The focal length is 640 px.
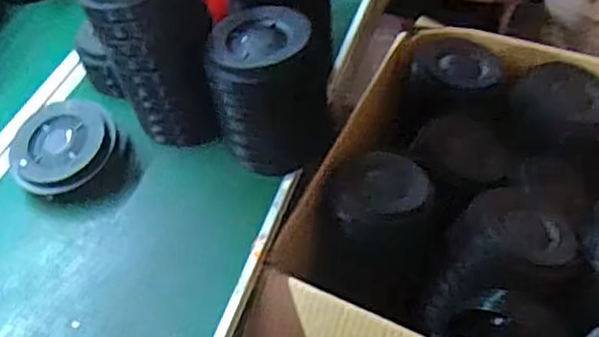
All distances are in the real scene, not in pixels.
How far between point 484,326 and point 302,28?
367 mm

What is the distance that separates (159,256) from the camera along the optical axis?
2.119 ft

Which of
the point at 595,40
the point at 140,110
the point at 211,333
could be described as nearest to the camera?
the point at 211,333

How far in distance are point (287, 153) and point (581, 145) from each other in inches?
14.70

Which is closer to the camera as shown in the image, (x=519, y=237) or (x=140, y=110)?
(x=519, y=237)

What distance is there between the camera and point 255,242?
0.651 m

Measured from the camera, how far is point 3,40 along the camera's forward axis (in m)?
0.911

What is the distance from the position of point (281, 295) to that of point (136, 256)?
15.3 cm

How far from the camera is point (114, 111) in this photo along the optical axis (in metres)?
0.777

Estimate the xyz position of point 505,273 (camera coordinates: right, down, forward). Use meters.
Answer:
(0.220, 0.112, 0.684)

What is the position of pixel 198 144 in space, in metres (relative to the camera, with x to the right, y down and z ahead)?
(-0.121, -0.029, 0.768)

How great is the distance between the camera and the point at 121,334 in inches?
23.44

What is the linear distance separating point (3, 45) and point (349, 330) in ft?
2.119

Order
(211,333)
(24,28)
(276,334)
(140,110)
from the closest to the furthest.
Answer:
(211,333) → (276,334) → (140,110) → (24,28)

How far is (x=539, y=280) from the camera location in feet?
2.213

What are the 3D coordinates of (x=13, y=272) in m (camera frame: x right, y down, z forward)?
(-0.293, 0.107, 0.651)

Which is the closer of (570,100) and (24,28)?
(570,100)

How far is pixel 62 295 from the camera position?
2.068 ft

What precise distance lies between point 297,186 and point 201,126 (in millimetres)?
135

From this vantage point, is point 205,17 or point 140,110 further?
point 140,110

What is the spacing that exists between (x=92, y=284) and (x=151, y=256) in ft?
0.210

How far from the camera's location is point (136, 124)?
2.562 ft

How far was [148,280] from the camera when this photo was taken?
628mm
